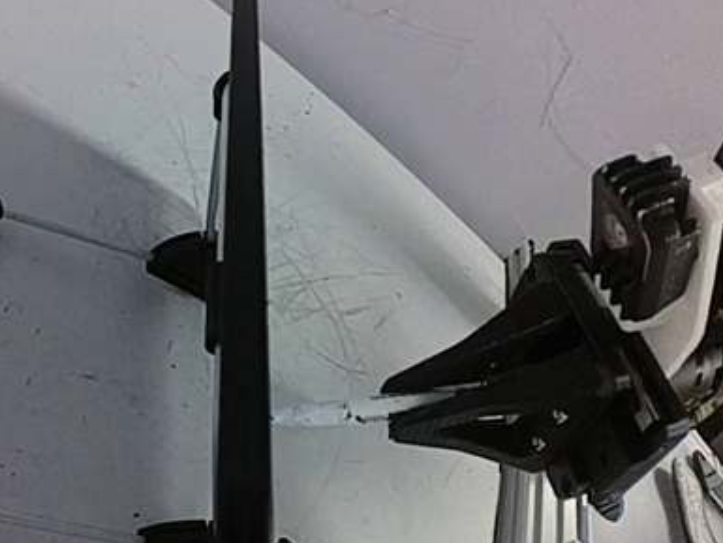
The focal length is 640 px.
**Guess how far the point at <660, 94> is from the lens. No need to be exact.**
About 64 centimeters

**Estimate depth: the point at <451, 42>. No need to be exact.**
About 66 centimeters

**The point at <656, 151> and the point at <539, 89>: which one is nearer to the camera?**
The point at <656, 151>

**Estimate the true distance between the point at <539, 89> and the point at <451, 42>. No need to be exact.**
About 11 centimeters

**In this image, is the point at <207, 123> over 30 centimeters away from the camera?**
Yes

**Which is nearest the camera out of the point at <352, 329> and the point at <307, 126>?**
The point at <352, 329>

